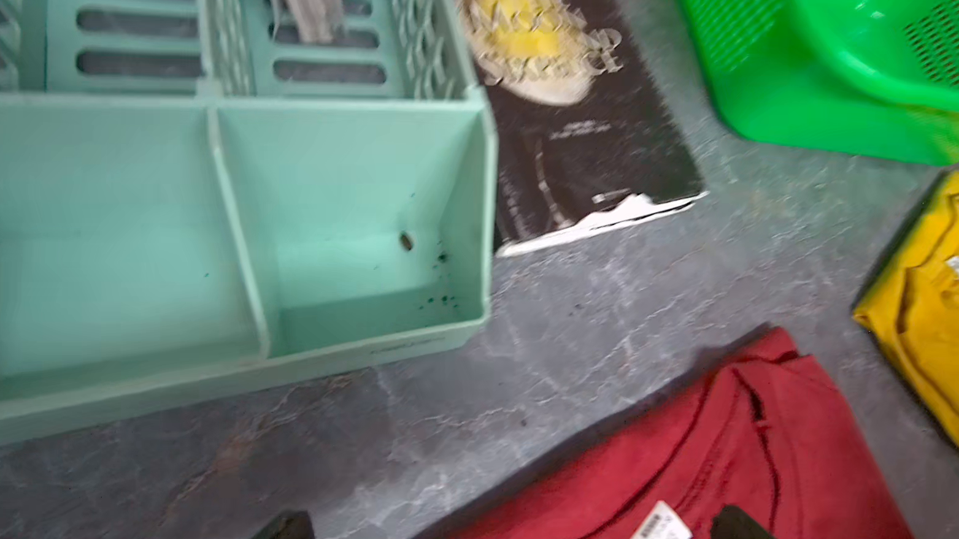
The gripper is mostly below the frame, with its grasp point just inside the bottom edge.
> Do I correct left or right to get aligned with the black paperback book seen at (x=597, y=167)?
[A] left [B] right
B
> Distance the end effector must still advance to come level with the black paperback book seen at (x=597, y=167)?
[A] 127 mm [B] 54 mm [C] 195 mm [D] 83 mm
C
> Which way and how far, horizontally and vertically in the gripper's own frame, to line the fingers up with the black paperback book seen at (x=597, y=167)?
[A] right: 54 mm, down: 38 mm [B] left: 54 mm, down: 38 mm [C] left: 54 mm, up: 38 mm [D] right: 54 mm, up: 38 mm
D
